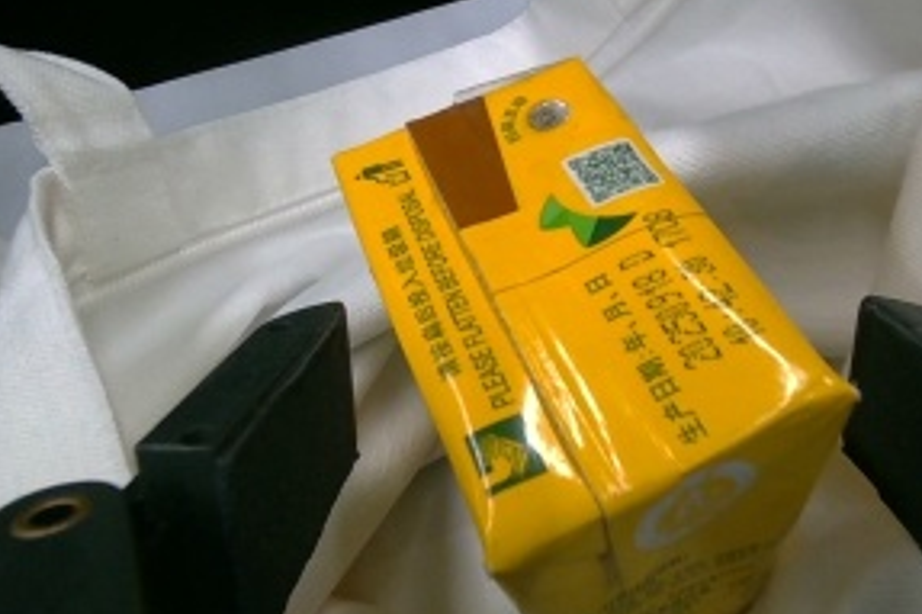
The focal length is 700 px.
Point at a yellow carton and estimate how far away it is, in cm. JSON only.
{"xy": [634, 397], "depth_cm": 7.1}
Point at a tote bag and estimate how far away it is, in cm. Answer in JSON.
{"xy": [913, 78], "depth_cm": 13.9}
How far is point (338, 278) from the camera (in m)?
0.15
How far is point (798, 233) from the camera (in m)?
0.15
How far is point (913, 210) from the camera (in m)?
0.12
